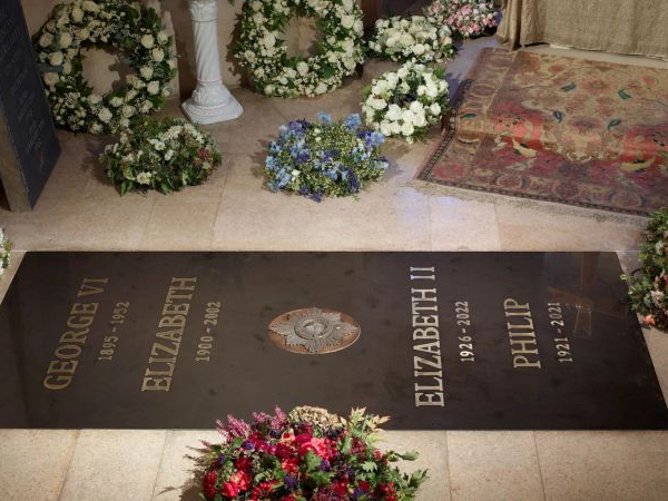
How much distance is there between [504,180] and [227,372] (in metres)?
2.59

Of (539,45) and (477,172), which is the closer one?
(477,172)

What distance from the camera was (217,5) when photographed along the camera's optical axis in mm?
7983

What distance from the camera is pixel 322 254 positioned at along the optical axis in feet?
19.9

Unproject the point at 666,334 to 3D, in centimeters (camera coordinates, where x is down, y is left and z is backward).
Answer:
(43, -171, -537)

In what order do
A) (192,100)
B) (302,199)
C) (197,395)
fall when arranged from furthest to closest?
(192,100)
(302,199)
(197,395)

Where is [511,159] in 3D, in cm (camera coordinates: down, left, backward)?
(-62, -121, -709)

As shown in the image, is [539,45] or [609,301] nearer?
[609,301]

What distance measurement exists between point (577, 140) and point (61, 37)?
3.70 meters

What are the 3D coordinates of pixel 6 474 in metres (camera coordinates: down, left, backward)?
(0.99, 1.45, -4.56)

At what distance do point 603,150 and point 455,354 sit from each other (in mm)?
2501

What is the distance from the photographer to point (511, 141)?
7.29m

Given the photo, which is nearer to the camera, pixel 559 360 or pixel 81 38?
pixel 559 360

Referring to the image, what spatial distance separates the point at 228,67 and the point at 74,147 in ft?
5.06

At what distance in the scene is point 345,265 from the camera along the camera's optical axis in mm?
5947

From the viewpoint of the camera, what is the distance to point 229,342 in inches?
210

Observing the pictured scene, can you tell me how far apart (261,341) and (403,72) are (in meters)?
2.76

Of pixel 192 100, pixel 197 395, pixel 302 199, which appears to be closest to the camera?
pixel 197 395

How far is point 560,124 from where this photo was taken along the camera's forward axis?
722 cm

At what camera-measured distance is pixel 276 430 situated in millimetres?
4165

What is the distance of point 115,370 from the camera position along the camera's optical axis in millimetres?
5172

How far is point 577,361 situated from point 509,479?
937 millimetres

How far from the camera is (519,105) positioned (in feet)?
24.6
